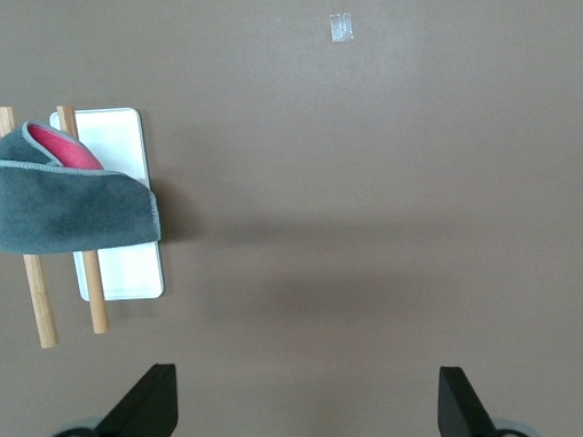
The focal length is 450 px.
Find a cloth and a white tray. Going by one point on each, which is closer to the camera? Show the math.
Cloth: at (42, 196), depth ≈ 41.5 cm
White tray: at (109, 132), depth ≈ 53.1 cm
Comparison: 41.5 < 53.1
Closer to the camera: cloth
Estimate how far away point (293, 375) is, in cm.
59.2
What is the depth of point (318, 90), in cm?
52.7
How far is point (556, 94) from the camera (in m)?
0.528
